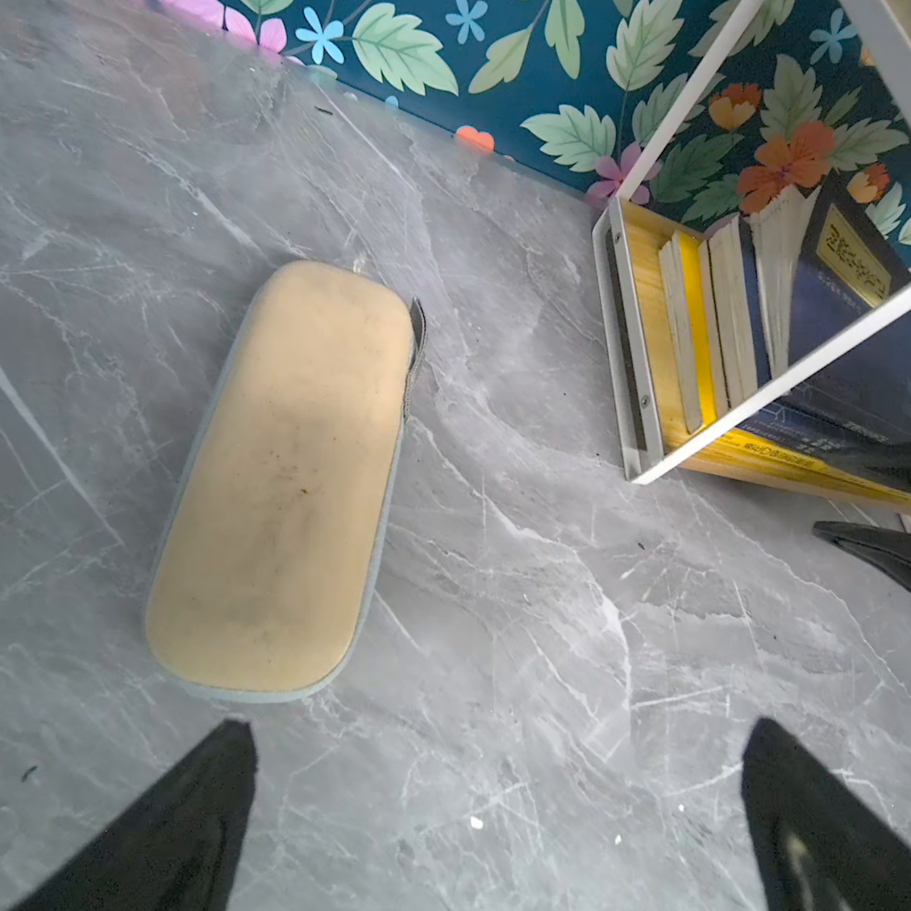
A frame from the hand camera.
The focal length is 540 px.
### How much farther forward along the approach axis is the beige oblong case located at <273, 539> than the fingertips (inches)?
About 3.8 inches

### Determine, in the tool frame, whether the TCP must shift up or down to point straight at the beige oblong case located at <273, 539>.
Down

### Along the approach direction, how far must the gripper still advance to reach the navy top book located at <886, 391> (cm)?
About 25.8 centimeters

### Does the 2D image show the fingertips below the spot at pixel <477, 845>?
No

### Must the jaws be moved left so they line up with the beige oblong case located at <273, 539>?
Yes

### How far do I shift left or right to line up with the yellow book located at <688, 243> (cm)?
Right: 13.4 centimeters

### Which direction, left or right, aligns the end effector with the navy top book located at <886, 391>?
Right

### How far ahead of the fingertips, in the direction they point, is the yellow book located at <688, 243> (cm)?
About 33.1 centimeters

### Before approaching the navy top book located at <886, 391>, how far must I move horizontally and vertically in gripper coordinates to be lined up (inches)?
Right: 9.8 inches; down: 1.6 inches

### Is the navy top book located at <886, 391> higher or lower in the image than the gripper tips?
Higher

